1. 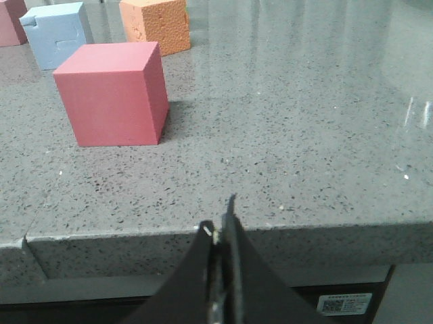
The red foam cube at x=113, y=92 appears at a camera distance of 23.0 centimetres.
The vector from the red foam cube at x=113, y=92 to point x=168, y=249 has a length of 11.3 centimetres.
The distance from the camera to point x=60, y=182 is 22.5 centimetres.
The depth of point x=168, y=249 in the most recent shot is 19.0 centimetres.
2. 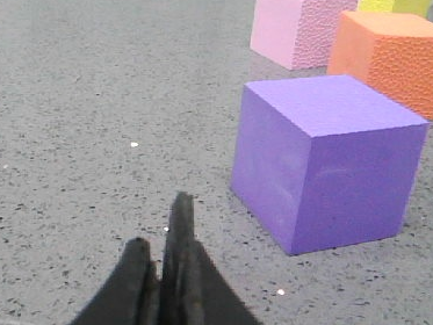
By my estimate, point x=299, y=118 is 24.4 centimetres from the camera.
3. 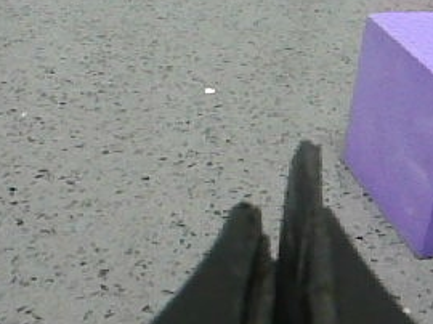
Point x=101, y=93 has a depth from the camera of 32.3 centimetres.
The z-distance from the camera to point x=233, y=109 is 32.2 centimetres.
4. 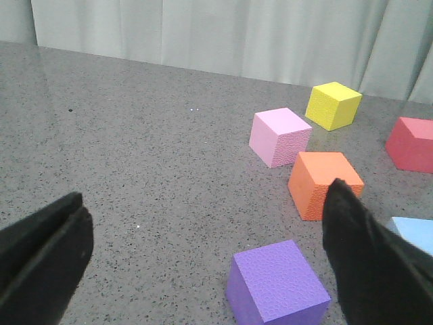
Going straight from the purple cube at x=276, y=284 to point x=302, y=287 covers 2.0 centimetres.
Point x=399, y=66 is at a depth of 68.6 centimetres.
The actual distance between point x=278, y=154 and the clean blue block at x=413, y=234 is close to 19.5 centimetres.
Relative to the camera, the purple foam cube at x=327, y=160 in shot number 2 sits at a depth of 23.9 centimetres.
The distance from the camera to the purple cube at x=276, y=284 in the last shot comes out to 26.6 centimetres.
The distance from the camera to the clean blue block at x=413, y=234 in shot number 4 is 32.7 centimetres.
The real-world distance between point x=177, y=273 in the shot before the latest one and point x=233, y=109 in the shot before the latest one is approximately 10.4 centimetres.
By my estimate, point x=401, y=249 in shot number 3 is 25.2 centimetres from the camera.
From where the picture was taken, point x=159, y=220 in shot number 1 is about 19.0 centimetres away.
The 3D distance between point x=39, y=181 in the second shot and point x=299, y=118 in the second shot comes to 13.6 centimetres.
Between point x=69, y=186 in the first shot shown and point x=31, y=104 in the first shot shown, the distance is 15.1 centimetres.
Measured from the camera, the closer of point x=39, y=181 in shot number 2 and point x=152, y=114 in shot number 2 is point x=39, y=181 in shot number 2.
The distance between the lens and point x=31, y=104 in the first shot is 32.7 centimetres.
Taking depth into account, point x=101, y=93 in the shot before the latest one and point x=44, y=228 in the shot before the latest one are 8.9 centimetres apart.
